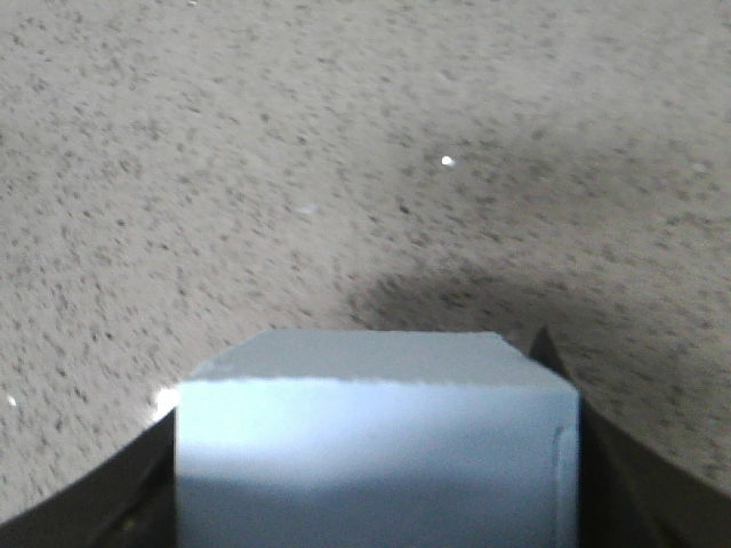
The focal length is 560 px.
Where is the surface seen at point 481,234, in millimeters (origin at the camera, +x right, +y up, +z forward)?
(41, 9, 193)

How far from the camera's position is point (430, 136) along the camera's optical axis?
19.9 centimetres

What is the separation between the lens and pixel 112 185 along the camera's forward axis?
0.21 m

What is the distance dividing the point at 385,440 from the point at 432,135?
13.6cm

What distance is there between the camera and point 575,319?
187 millimetres

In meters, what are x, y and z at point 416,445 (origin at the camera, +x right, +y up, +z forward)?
(0.008, -0.028, 0.084)

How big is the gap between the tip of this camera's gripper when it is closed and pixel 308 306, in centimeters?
8.2

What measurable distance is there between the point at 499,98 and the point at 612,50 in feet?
0.14

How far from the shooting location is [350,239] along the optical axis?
196 millimetres

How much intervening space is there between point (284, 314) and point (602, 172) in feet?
0.39

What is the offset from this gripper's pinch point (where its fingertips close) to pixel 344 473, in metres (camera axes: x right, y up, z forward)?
(-0.006, 0.000, -0.032)

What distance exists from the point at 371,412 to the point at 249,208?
132 mm

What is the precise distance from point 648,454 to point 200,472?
6.4 cm

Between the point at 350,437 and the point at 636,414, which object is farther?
the point at 636,414

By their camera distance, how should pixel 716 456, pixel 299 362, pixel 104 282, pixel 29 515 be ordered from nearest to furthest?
1. pixel 29 515
2. pixel 299 362
3. pixel 716 456
4. pixel 104 282

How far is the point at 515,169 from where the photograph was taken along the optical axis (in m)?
0.19

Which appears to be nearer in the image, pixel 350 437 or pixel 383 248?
pixel 350 437

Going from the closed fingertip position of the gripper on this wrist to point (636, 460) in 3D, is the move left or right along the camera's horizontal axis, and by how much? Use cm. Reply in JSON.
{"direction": "right", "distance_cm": 3.5}

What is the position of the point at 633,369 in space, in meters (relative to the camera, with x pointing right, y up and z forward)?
(0.087, -0.035, 0.183)

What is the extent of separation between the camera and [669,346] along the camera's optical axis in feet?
0.60

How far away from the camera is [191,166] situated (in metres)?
0.21

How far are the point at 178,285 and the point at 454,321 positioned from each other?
98 mm

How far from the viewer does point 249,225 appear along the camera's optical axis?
0.660ft

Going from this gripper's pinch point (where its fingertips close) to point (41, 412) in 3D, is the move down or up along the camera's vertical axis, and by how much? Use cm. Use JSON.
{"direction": "down", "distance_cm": 2.2}

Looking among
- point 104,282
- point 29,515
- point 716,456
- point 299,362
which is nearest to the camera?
point 29,515

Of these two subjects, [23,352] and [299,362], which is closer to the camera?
[299,362]

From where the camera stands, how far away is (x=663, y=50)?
193 mm
